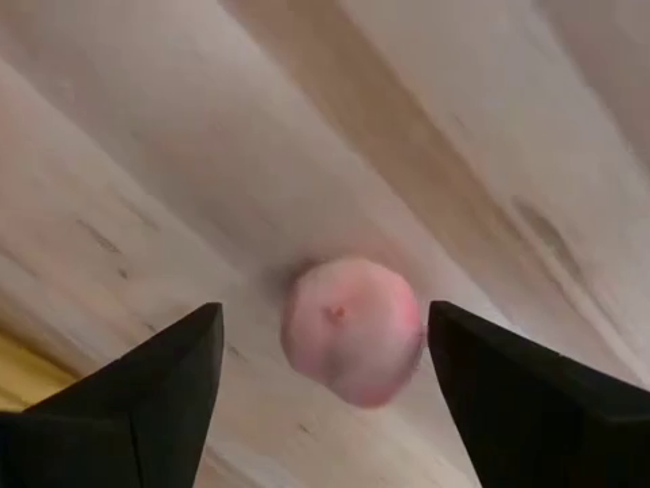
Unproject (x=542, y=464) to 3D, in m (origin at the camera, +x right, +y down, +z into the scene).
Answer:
(0.033, 0.033, 0.068)

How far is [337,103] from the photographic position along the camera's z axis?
0.319 ft

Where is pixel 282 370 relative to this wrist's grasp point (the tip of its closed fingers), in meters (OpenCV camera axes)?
(-0.015, 0.019, 0.022)

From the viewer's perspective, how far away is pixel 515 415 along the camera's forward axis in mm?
74

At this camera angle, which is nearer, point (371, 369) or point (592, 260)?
point (371, 369)

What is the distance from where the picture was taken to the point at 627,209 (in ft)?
0.351

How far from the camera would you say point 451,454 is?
0.478 ft

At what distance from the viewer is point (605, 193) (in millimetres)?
105

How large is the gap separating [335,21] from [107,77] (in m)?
0.052

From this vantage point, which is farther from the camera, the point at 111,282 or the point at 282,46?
the point at 111,282

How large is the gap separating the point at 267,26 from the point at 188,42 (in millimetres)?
17

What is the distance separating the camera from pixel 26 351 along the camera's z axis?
127 mm

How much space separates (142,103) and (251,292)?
0.054 metres

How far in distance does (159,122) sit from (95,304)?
0.058 m

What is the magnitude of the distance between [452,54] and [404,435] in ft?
0.368

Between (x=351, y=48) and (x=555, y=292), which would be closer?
(x=351, y=48)

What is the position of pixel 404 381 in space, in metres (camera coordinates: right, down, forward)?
(0.017, 0.029, 0.096)

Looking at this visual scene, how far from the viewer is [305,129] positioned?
10.0 centimetres

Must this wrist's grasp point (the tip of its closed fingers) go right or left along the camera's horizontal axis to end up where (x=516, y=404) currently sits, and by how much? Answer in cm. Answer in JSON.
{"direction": "right", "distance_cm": 2.9}

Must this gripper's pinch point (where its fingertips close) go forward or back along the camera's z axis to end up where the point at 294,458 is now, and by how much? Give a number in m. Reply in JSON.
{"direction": "forward", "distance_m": 0.039}

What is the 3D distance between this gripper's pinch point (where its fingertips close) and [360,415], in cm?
4.6

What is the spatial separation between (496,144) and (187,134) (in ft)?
0.230

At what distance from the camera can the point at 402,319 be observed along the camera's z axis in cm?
9.1

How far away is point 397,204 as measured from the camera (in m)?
0.108

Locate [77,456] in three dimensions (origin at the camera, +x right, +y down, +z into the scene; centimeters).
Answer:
(-2.6, 2.3, 4.4)
